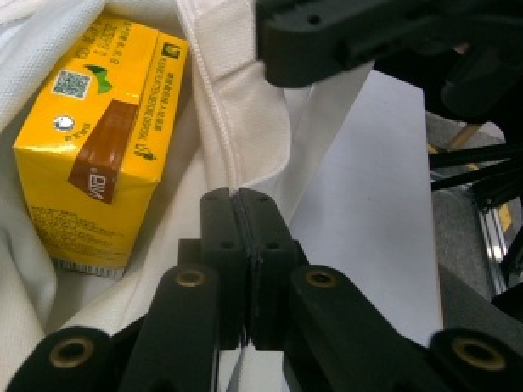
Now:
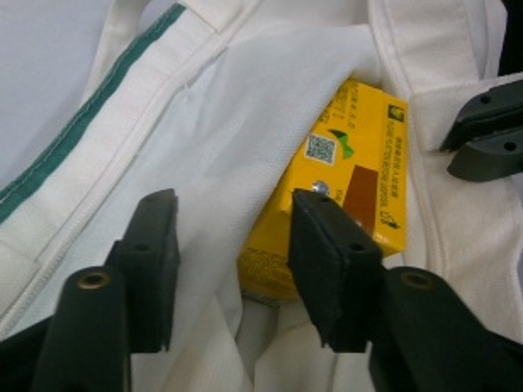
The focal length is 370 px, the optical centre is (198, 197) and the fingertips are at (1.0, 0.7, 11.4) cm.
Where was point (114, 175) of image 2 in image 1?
out of view
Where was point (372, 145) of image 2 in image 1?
[137, 80]
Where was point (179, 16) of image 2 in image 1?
out of view
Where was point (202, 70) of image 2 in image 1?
[2, 31]
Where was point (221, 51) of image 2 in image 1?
[31, 13]
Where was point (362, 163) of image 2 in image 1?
[120, 97]
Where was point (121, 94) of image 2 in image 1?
out of view
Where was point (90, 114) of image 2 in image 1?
out of view
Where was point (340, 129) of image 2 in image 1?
[99, 65]
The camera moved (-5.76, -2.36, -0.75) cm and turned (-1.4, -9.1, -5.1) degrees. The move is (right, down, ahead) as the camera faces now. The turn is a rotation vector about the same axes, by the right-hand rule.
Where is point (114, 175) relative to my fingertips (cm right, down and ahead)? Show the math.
Same point in image 1: out of view, so can't triangulate
Estimated depth ≈ 15.6 cm
Right of the camera = (x − centre x) × depth ÷ focal length = (114 − 198) × 15.6 ÷ 370 = -3.5 cm
Down from the camera = (y − centre y) × depth ÷ focal length = (175 − 197) × 15.6 ÷ 370 = -0.9 cm
Offset = (right, down, depth) − fingertips = (-3.5, -0.9, 15.6) − (1.0, 0.7, 11.4) = (-4.5, -1.6, 4.2) cm
Between the fingers? no
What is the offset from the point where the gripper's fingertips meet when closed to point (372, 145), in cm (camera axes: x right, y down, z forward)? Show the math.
Same point in image 1: (137, 80)
Lens distortion: small
With the camera's turn undone = (137, 80) rotated by (1.4, 9.1, 5.1) degrees = (207, 69)
Shift in x = 207 − 372 = -165 px
Pixels from centre = 207 − 198 = 9 px
Depth = (focal length × move right − pixels from centre × move ahead) ÷ shift = (370 × (-5.76) − 9 × (-0.75)) ÷ (-165) = (-2131.2 − (-6.75)) ÷ (-165) = -2124.45 ÷ (-165) = 12.9 cm
Right of the camera = (x − centre x) × depth ÷ focal length = (372 − 198) × 12.9 ÷ 370 = 6.1 cm
Down from the camera = (y − centre y) × depth ÷ focal length = (145 − 197) × 12.9 ÷ 370 = -1.8 cm
Offset = (right, down, depth) − fingertips = (6.1, -1.8, 12.9) − (1.0, 0.7, 11.4) = (5.1, -2.5, 1.5) cm
Between the fingers? no
